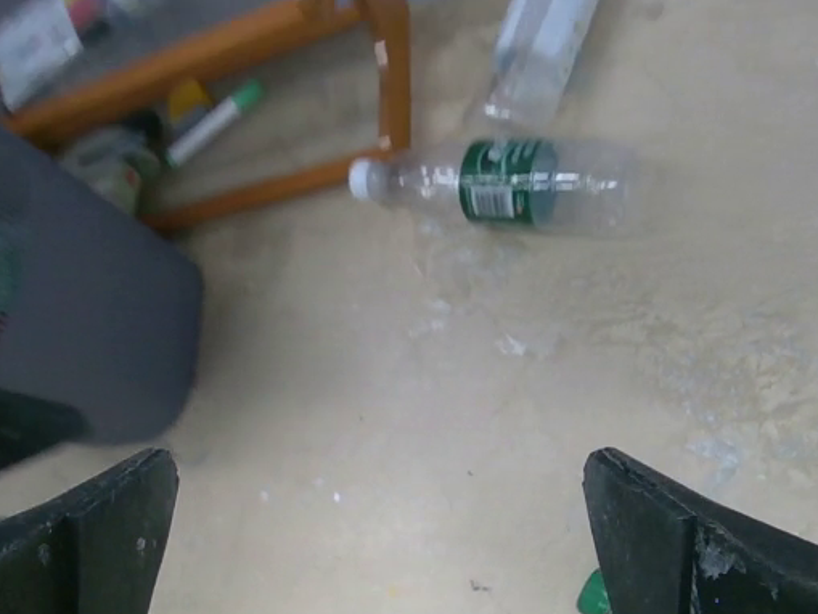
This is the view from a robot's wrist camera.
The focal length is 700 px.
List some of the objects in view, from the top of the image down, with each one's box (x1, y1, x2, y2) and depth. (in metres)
- green marker: [166, 80, 264, 169], 0.693 m
- clear plastic bottle: [349, 138, 638, 235], 0.481 m

